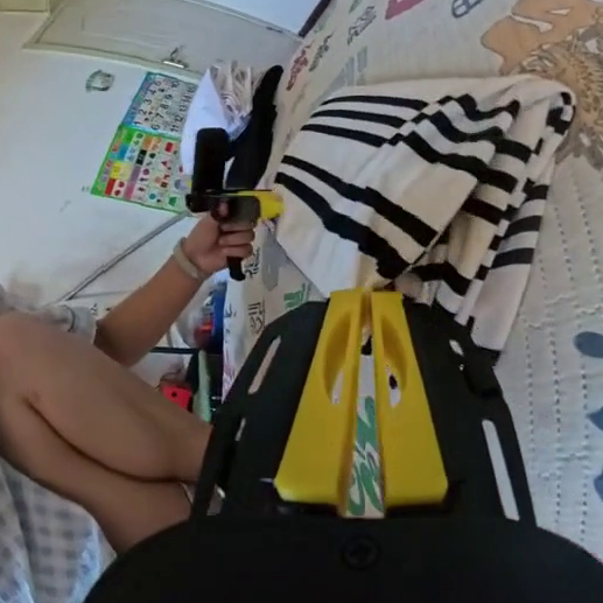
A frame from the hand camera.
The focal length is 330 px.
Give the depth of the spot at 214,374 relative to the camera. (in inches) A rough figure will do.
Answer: ~45 inches
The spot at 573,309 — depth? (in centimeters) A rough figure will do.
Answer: ~11 centimeters
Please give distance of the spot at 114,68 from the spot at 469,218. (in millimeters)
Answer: ~2543 millimeters
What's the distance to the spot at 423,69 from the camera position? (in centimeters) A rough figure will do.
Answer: ~22 centimeters
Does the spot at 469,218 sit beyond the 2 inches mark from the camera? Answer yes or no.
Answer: yes
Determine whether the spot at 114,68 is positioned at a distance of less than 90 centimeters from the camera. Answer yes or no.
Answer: no
